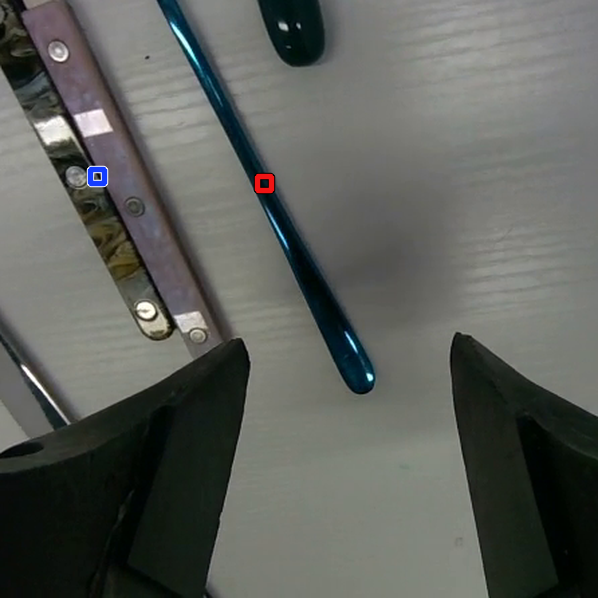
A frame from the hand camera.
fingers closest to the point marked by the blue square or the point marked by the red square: The point marked by the red square.
